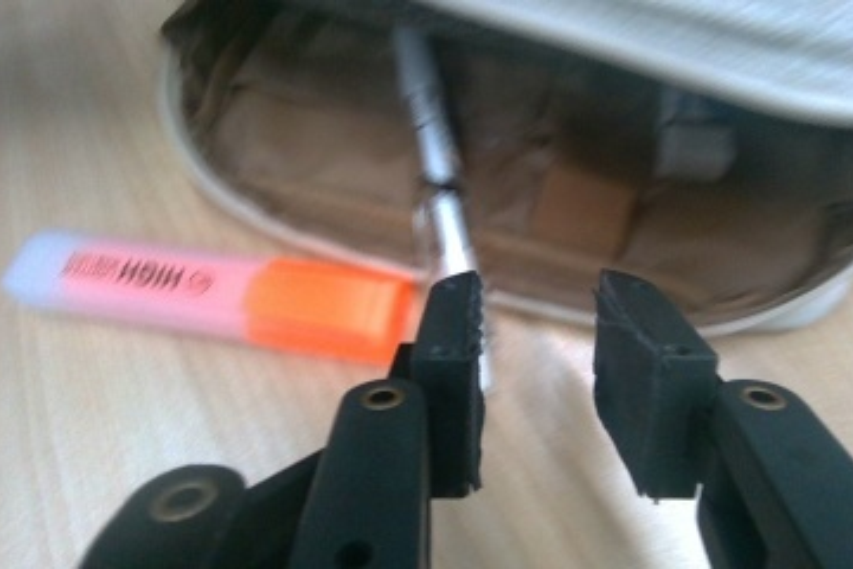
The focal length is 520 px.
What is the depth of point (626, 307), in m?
0.086
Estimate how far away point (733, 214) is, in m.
0.147
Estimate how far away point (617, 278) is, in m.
0.096
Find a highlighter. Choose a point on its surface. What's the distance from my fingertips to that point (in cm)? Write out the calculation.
Where the fingertips would meet: pixel (535, 313), depth ≈ 11.2 cm
Highlighter: pixel (294, 304), depth ≈ 13.7 cm
Ahead = object depth − fingertip depth = 13.7 − 11.2 = 2.5 cm
Right of the fingertips ≈ -6.2 cm
Down from the fingertips ≈ -0.1 cm
Total distance = √(ahead² + right² + down²) = √(2.5² + (-6.2)² + (-0.1)²) = 6.7 cm
